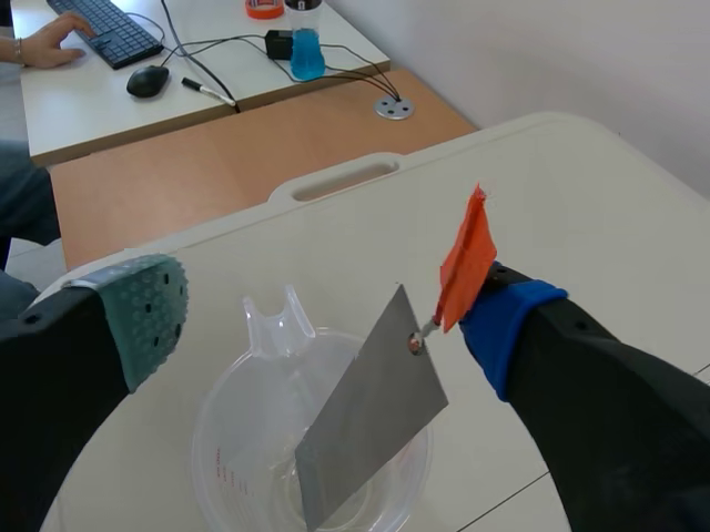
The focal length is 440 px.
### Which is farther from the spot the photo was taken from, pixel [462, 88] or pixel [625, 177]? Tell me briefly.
It would be pixel [462, 88].

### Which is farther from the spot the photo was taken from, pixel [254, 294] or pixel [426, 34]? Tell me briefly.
It would be pixel [426, 34].

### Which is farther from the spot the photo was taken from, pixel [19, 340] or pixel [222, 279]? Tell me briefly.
It would be pixel [222, 279].

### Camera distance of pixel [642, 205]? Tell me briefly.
Roughly 37.0 cm from the viewpoint.

